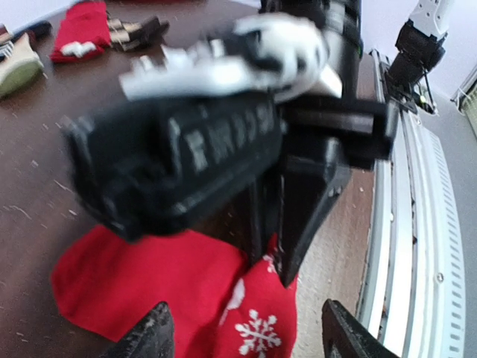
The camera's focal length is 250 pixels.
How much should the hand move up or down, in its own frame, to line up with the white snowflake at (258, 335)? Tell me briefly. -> Looks like 21 mm down.
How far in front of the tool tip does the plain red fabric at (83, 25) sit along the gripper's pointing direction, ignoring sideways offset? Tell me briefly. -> 288 mm more.
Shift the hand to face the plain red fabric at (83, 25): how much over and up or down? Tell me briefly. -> Approximately 255 mm to the left and 195 mm up.
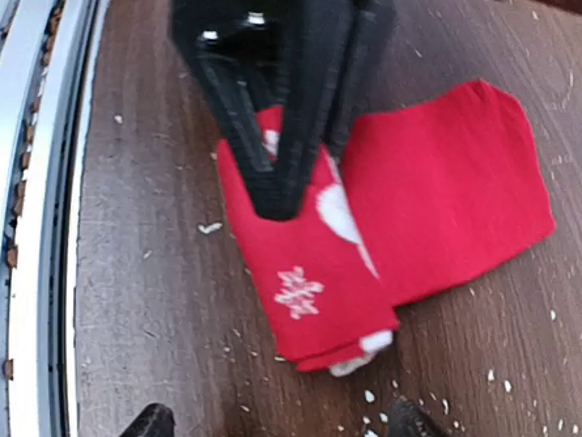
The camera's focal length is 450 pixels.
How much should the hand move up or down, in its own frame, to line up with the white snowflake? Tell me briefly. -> Looks like 5 mm up.
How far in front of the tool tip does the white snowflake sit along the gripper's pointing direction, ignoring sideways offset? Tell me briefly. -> 46 mm more.
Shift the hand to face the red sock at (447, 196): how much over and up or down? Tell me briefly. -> Approximately 71 mm to the right and 13 mm up.
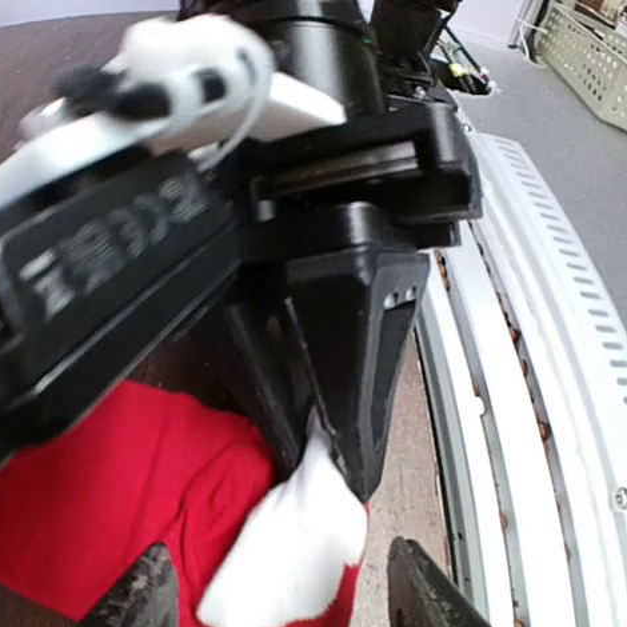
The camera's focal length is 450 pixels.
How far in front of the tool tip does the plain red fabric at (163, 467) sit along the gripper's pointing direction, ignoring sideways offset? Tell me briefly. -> 47 mm more.
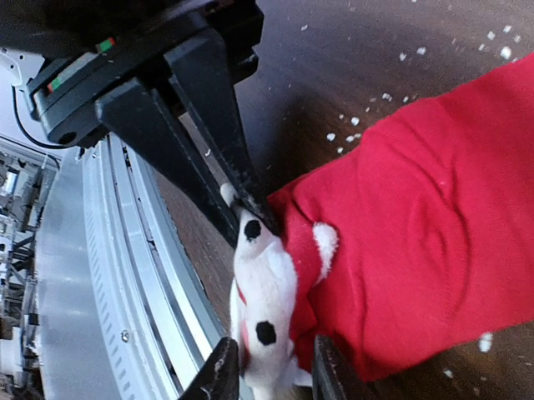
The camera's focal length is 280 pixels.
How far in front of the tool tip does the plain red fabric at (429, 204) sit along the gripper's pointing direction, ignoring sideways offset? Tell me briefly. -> 9 mm more.
